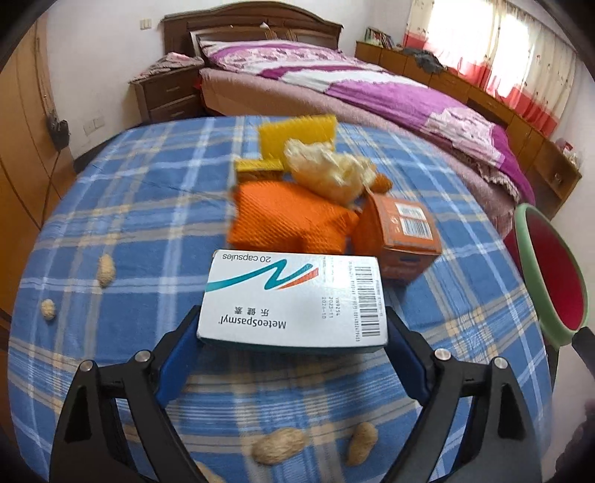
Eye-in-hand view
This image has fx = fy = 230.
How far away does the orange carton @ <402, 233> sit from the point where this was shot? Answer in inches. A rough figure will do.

5 in from the camera.

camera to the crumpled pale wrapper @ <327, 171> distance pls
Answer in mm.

It's about 154 mm away.

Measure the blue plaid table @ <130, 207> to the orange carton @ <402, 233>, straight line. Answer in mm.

It comes to 231 mm.

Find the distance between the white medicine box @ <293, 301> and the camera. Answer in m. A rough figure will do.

That's 0.10 m.

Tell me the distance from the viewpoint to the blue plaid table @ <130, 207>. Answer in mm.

178 mm, roughly.

